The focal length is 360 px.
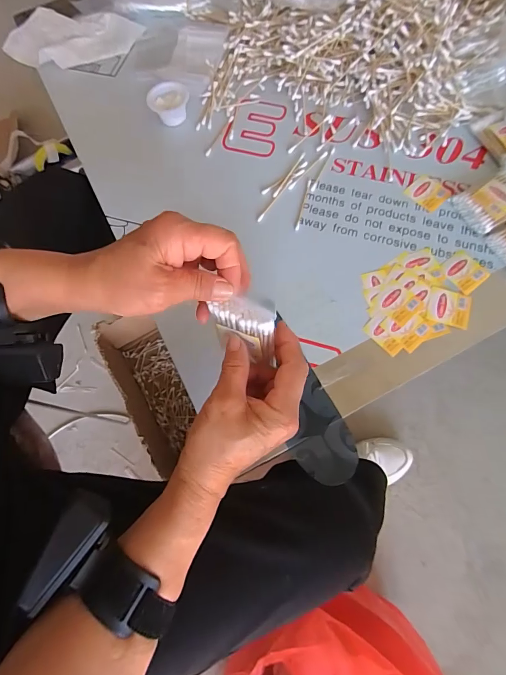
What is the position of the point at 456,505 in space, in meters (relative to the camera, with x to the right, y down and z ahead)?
(0.417, 0.343, 0.731)

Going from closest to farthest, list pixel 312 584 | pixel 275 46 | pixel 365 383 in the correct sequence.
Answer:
pixel 312 584 → pixel 365 383 → pixel 275 46

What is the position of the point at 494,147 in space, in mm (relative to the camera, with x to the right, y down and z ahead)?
(290, -227, 427)

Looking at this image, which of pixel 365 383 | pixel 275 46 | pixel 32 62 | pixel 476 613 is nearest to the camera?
pixel 365 383

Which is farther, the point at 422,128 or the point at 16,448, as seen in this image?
the point at 422,128

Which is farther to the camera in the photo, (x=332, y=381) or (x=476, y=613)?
(x=476, y=613)

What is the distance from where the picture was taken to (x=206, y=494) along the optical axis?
25.0cm

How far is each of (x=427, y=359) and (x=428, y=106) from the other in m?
0.32

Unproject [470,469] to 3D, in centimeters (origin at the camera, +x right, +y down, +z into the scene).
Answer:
(45.4, 27.5, 74.6)

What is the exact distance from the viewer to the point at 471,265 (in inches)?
15.59

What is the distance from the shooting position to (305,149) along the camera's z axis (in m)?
0.46

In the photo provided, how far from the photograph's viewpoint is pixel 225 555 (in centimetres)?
27.7

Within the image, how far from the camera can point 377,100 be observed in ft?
1.49

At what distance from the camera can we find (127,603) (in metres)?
0.22

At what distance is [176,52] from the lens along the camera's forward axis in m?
0.50

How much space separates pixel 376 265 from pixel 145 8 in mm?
530

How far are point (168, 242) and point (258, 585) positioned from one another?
0.26 meters

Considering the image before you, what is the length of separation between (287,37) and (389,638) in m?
0.82

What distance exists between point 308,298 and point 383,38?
0.34m

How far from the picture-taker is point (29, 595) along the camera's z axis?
22.7 centimetres

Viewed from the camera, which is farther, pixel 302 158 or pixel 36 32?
pixel 36 32

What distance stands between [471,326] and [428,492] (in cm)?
51.2

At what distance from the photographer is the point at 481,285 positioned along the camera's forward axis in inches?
15.36
